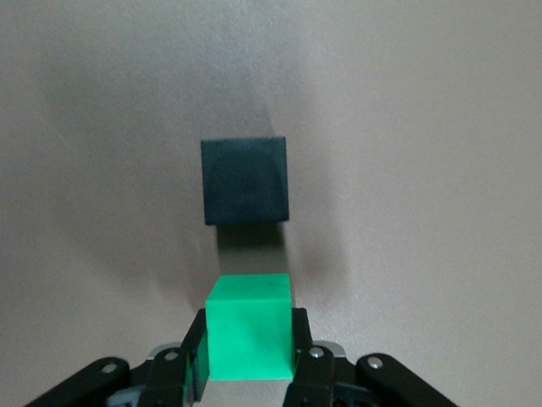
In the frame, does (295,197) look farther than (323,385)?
Yes

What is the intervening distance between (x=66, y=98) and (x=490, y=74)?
22.2 cm

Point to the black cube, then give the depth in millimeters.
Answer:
[244, 179], 136 millimeters

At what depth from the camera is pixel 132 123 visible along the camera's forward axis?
170 millimetres

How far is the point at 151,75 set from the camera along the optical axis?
0.558ft

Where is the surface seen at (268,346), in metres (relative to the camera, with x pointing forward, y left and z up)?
(0.134, 0.001, -0.058)

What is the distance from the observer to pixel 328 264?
0.173 metres

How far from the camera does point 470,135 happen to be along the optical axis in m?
0.174

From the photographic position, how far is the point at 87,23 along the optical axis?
0.169 meters

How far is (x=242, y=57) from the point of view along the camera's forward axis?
6.73 inches

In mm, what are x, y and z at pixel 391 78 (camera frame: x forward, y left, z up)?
(173, -63, 66)

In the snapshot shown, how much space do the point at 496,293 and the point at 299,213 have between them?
0.377 ft

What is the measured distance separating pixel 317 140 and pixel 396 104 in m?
0.046

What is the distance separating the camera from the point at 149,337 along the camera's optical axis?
17.1 cm

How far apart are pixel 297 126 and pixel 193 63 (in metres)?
0.062

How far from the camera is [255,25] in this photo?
17.1 centimetres
